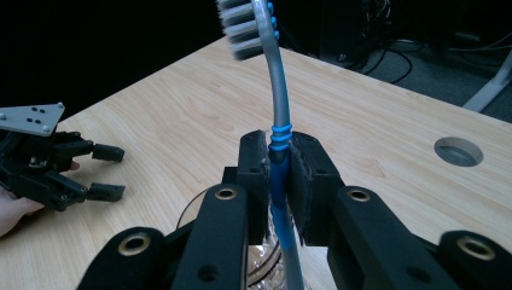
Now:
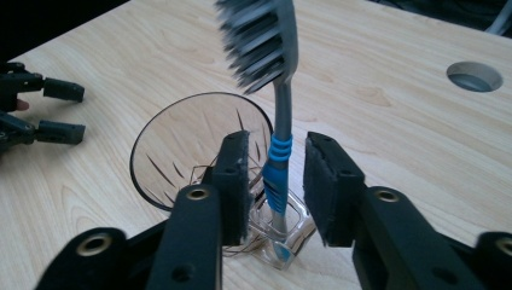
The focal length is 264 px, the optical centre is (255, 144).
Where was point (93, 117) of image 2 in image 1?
[130, 177]
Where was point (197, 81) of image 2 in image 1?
[219, 147]
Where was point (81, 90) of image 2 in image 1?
[122, 152]
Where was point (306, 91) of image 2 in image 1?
hidden
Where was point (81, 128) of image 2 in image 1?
[122, 189]
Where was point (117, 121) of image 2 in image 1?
[150, 181]
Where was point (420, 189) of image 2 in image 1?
hidden
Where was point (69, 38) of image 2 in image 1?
[111, 101]
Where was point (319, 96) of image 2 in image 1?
hidden
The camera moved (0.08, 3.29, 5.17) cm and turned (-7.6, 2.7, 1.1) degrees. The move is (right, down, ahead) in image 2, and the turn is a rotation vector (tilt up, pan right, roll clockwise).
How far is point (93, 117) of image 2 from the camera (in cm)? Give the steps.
Same point in image 1: (130, 177)
Lens distortion: small
With the camera's turn undone = (130, 177) rotated by (7.6, -2.7, -1.1) degrees = (116, 145)
Disparity in y = 145 − 117 = 28 px
Pixels from centre = 145 − 144 = 1 px
Depth = (focal length × move down − pixels from centre × move ahead) / disparity = (264 × 3.29 − 1 × 5.17) / 28 = (868.56 − 5.17) / 28 = 863.39 / 28 = 30.8 cm
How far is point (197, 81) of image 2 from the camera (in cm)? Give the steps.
Same point in image 1: (219, 147)
Lens distortion: small
With the camera's turn undone = (219, 147) rotated by (7.6, -2.7, -1.1) degrees = (206, 113)
Disparity in y = 113 − 81 = 32 px
Pixels from centre = 113 − 144 = -31 px
Depth = (focal length × move down − pixels from centre × move ahead) / disparity = (264 × 3.29 − (-31) × 5.17) / 32 = (868.56 − (-160.27)) / 32 = 1028.83 / 32 = 32.2 cm
